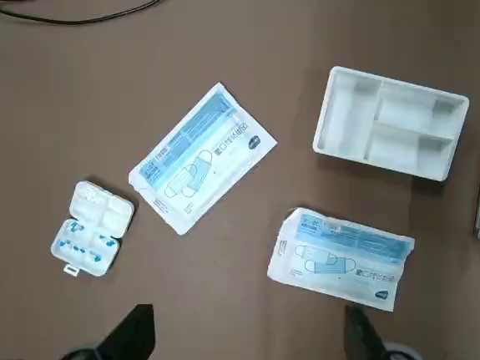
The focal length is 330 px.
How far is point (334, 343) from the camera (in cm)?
62.4
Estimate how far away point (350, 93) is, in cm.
56.5
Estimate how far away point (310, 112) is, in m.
0.571
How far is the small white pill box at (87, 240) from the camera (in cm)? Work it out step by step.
Real span ≈ 17.6 cm
Opposite edges: (73, 275), (108, 191)
Span in the image = √((108 − 73)² + (275 − 191)²) = 91 px
Depth = focal length × real span ÷ span in the image = 330 × 17.6 ÷ 91 = 63.8 cm
